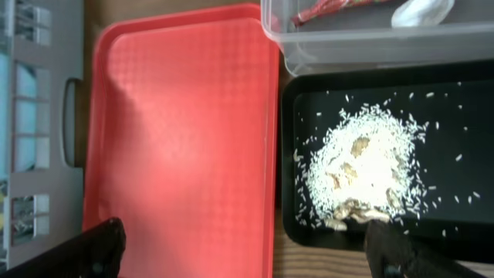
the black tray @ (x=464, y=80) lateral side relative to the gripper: right
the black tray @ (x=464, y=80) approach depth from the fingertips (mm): 194
